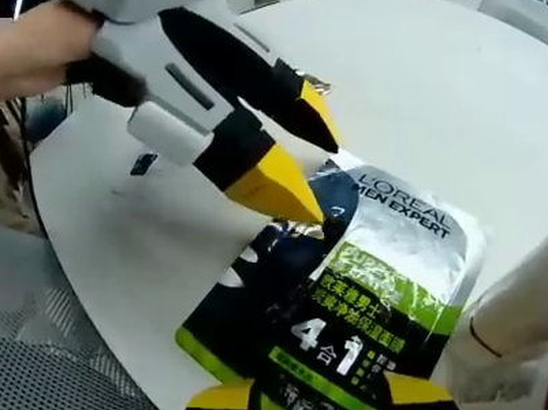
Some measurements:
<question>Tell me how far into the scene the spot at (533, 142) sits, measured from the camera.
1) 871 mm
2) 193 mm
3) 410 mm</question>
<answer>2) 193 mm</answer>
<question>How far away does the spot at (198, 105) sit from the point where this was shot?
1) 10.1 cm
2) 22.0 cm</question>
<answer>1) 10.1 cm</answer>
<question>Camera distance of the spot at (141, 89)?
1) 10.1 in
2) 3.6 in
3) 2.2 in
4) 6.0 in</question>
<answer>2) 3.6 in</answer>
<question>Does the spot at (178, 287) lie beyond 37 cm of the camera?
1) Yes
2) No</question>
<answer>2) No</answer>
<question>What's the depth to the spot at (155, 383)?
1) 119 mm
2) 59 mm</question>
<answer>1) 119 mm</answer>
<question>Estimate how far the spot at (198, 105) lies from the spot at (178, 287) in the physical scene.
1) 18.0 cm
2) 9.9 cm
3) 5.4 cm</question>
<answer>2) 9.9 cm</answer>
